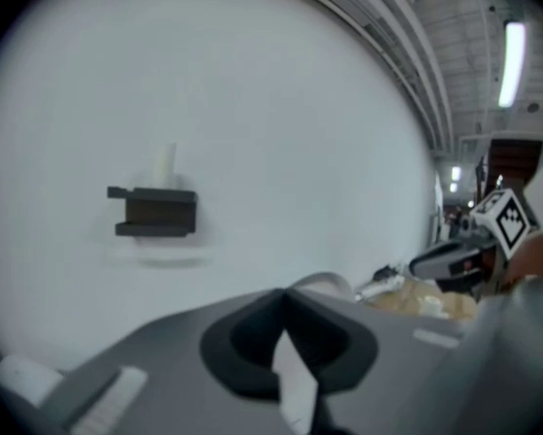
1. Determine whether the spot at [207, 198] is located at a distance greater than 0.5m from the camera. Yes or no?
No.
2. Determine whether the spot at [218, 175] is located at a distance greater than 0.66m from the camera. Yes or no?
No.
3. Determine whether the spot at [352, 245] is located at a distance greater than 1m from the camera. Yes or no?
No.
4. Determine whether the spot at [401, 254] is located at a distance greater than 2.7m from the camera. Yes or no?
No.
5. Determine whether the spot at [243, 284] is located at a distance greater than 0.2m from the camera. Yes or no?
Yes.
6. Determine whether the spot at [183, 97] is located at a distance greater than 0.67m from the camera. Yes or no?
No.
